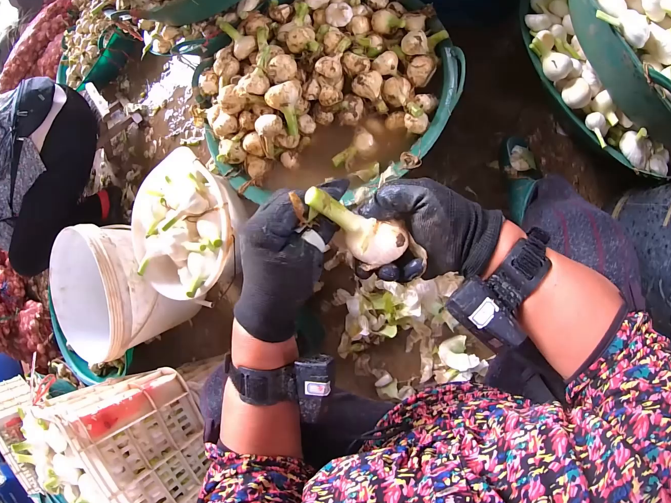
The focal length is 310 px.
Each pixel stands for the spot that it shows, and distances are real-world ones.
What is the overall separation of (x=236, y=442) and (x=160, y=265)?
49.0cm

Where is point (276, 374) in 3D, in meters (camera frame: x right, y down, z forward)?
(-0.053, 0.112, 0.265)

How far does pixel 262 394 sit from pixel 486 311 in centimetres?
20.0

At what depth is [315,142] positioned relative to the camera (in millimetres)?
585

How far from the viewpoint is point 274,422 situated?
0.26 m

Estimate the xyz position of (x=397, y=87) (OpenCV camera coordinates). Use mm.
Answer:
(112, -299, 507)

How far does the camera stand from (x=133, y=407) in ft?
1.24

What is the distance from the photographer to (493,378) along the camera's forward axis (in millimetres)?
364

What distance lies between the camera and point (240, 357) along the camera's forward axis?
0.26 metres

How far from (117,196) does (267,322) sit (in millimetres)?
1006

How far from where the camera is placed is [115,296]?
1.612ft

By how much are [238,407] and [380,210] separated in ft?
0.73

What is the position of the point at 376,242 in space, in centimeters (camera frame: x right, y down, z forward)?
(3.3, -0.7, 25.6)

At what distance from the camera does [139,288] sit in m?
0.57

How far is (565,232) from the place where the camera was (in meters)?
0.26

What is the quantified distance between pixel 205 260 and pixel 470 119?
64.9 centimetres

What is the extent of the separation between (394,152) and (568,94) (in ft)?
1.21

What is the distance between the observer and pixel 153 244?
0.58 m
